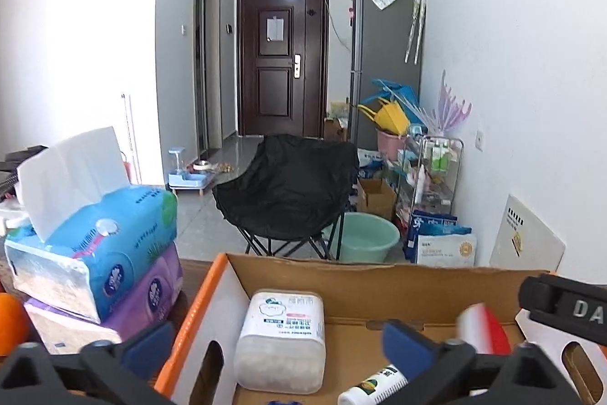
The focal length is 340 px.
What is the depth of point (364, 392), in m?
0.21
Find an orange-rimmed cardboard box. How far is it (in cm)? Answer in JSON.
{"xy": [370, 271], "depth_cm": 28.5}
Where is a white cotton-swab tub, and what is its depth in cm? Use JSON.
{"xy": [281, 345], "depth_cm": 23.8}
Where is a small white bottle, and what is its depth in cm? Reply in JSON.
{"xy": [374, 392], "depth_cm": 21.1}
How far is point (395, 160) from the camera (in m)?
2.24
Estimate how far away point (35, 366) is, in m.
0.07
